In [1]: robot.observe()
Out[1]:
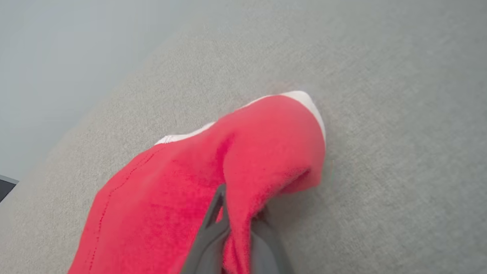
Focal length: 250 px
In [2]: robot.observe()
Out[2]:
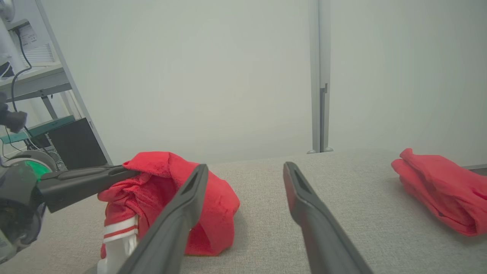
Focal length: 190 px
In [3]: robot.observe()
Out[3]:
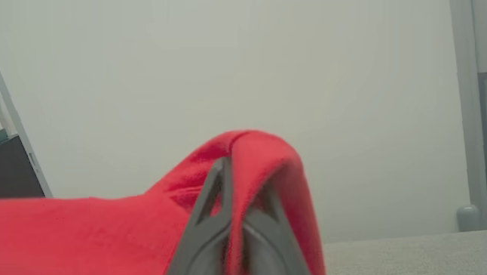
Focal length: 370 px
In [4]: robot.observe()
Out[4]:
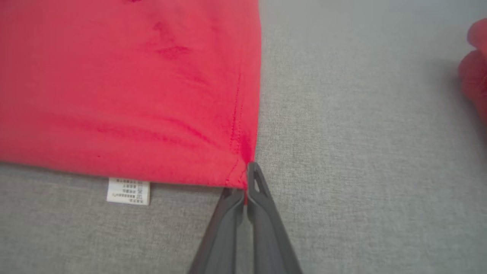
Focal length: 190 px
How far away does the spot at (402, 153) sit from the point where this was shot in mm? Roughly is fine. 123 mm
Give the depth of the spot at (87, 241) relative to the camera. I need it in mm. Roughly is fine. 104 mm
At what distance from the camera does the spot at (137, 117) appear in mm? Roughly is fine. 127 mm
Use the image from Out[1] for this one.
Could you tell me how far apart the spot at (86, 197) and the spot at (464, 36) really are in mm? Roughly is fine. 347 mm
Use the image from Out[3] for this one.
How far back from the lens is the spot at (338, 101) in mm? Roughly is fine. 704 mm
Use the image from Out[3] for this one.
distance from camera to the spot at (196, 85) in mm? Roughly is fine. 762 mm
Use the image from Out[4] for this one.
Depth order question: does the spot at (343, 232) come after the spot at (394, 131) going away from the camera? no
